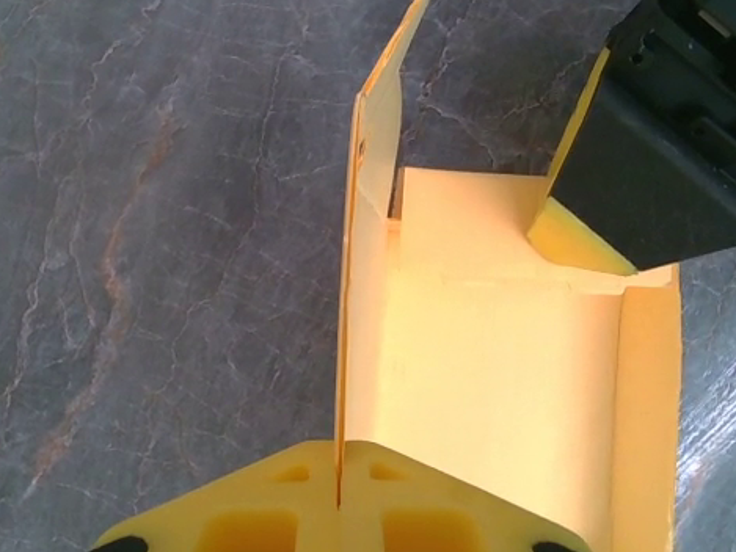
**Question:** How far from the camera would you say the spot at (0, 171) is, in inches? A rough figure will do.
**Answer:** 10

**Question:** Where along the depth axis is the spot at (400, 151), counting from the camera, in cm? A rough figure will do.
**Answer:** 27

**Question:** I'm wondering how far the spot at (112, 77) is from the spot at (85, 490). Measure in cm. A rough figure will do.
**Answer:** 18

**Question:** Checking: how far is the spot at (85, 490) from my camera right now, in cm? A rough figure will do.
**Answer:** 26

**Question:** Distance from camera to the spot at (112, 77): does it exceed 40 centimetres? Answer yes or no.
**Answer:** no

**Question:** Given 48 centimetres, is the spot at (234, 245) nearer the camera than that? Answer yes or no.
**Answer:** yes

